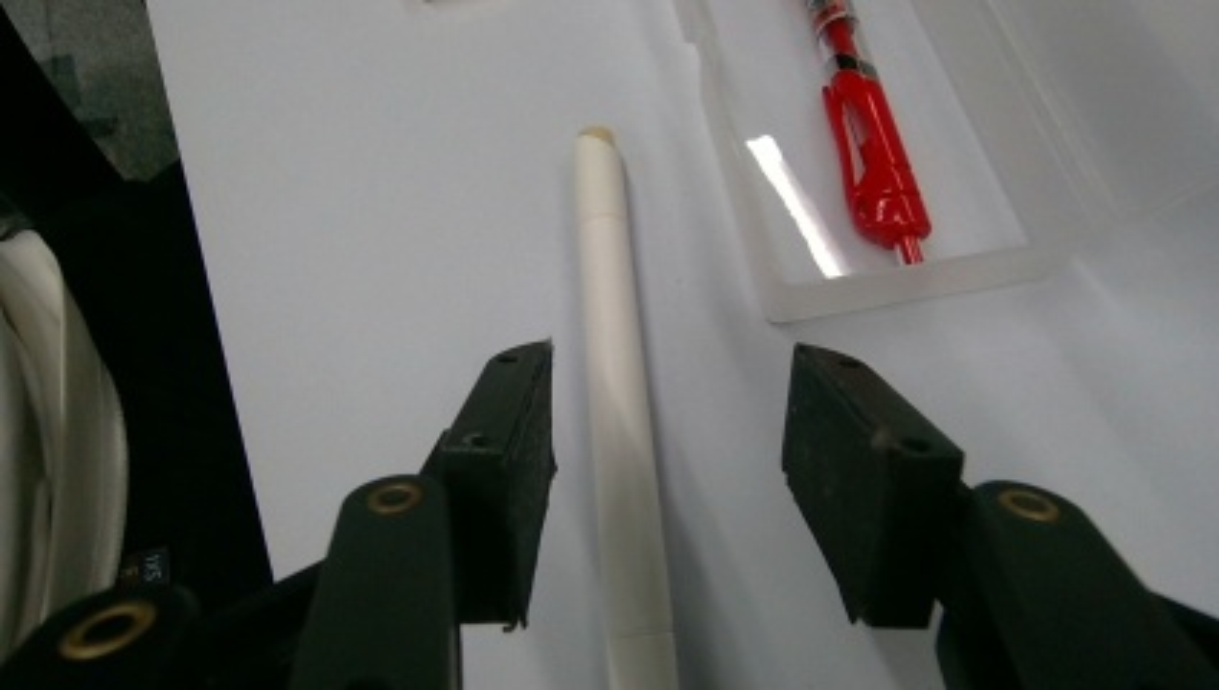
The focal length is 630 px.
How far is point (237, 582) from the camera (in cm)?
24.1
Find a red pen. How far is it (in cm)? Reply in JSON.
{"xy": [886, 208], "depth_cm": 14.6}
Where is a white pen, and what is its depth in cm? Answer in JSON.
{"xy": [642, 651], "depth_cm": 11.4}
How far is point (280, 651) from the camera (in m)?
0.062
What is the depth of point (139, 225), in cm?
30.3
